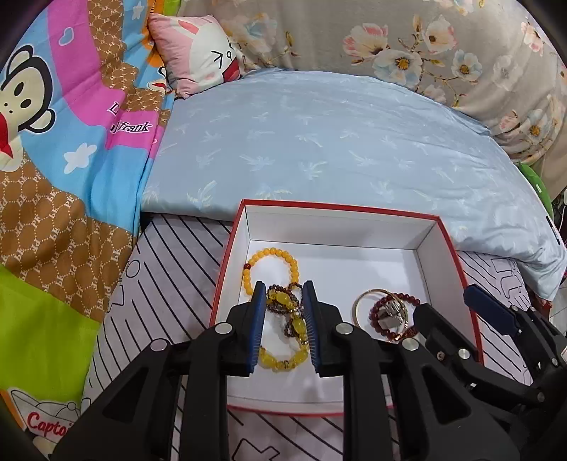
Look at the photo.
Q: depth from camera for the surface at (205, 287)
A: 21.6 centimetres.
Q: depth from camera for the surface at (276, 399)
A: 14.8 centimetres.
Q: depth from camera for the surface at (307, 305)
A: 10.4 centimetres.
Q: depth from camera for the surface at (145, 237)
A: 25.6 centimetres.
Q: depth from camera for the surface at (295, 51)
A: 66.7 centimetres.
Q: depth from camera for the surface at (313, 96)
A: 54.0 centimetres.
